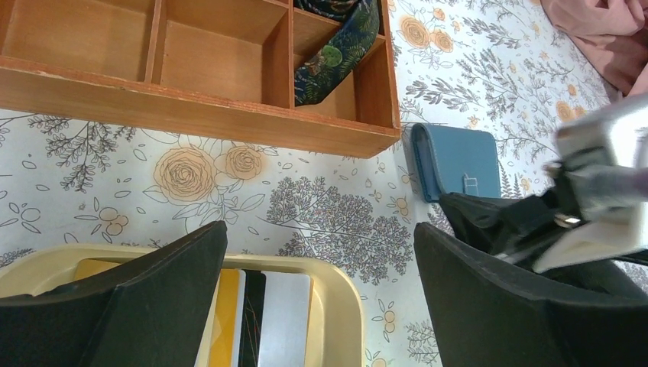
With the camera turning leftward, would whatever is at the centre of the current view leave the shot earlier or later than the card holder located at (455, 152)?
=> later
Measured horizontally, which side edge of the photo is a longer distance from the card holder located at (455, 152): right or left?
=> left
